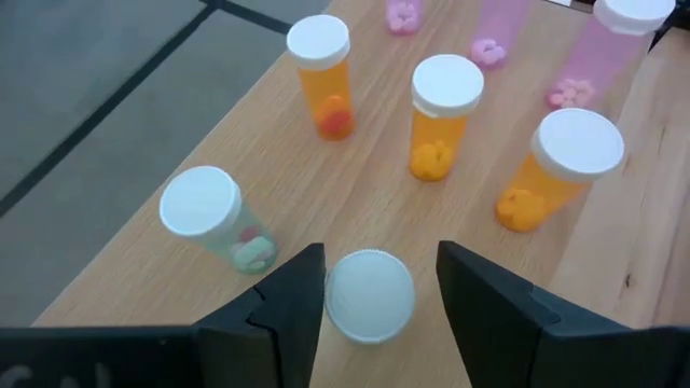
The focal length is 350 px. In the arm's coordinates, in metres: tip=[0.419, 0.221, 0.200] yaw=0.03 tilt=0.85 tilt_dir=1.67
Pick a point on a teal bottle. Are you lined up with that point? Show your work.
Teal bottle: pixel (369, 298)
Going straight down, the gripper lands at: (380, 258)
Gap right in the image ≈ -0.003 m
Gap up in the image ≈ -0.013 m
Image right, in the arm's axes = (cos(yaw), sin(yaw)) = (cos(0.03), sin(0.03)) = (1.000, 0.030)
Image up, in the arm's axes = (-sin(yaw), cos(yaw)) = (-0.030, 1.000)
Move = gap right · image right + gap up · image up = -0.003 · (1.000, 0.030) + (-0.013) · (-0.030, 1.000) = (-0.003, -0.013) m
Goal = tip + move = (0.419, 0.221) + (-0.003, -0.013) = (0.416, 0.208) m
Distance to move = √((-0.003)² + (-0.013)²) = 0.013 m
Lined up (within 0.02 m)? 0.013 < 0.02, so yes
